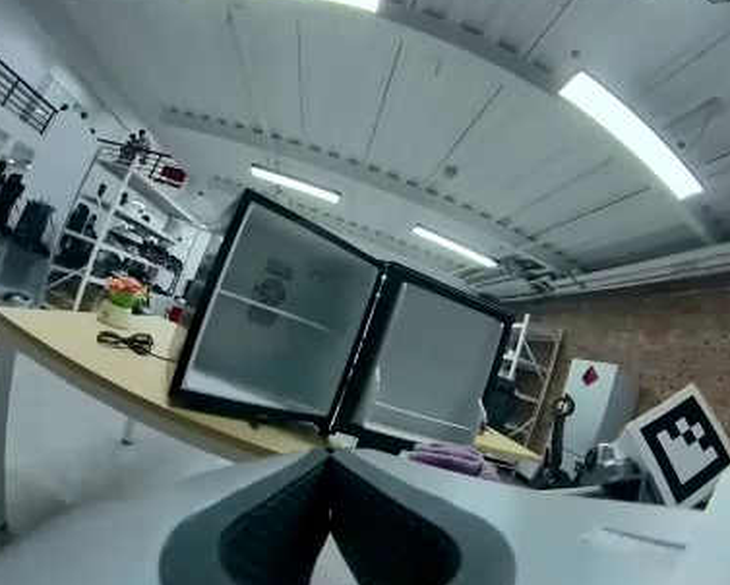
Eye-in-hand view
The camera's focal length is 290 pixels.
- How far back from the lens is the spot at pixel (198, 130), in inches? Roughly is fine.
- Looks like 118 in.
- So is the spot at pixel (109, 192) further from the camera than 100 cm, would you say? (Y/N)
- Y
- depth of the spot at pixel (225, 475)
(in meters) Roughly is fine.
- Looks like 0.08 m.
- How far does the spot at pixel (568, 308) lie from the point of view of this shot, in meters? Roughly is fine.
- Its depth is about 3.68 m.
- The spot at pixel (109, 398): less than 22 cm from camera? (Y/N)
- N
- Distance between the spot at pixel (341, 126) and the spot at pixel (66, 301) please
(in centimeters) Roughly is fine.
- That's roughly 339 cm.
